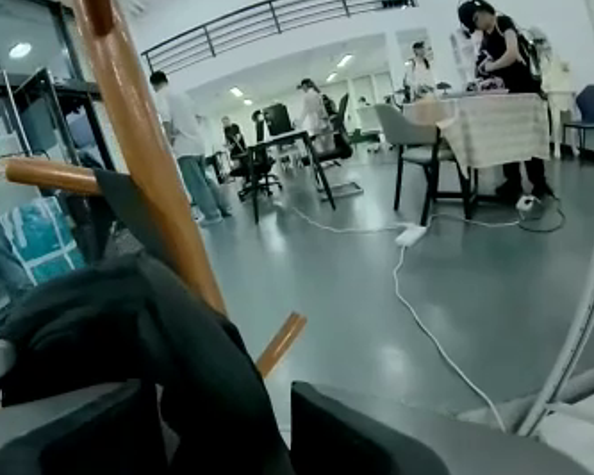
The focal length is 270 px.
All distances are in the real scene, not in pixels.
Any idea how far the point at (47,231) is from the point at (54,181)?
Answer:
2.06 m
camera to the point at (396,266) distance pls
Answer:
1.43 m
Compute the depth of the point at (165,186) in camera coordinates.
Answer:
0.16 m
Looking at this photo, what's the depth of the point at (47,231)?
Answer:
1.39 m
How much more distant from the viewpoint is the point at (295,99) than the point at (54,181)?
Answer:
5.40 m
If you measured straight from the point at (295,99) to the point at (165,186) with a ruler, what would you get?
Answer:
6.09 m
